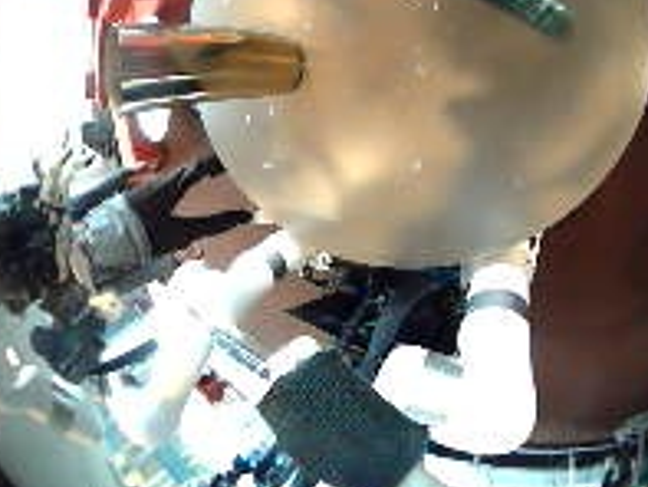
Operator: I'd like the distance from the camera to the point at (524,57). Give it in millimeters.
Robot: about 169 millimeters
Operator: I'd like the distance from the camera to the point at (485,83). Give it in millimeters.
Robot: about 214 millimeters
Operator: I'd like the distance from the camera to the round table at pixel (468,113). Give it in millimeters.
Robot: about 244 millimeters
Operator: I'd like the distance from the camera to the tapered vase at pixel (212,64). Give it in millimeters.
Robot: about 228 millimeters
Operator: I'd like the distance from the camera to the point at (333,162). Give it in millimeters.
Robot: about 403 millimeters
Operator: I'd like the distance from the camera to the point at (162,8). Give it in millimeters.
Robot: about 1033 millimeters
